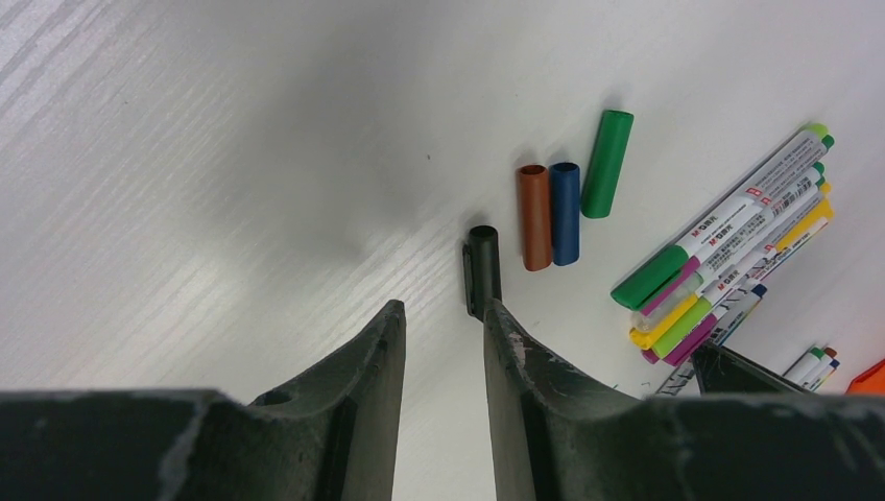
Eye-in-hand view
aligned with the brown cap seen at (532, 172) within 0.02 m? No
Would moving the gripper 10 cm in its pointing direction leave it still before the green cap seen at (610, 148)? No
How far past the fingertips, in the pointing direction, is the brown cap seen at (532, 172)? 5.0 cm
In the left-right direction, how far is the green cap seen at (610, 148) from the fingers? Right by 6.4 cm
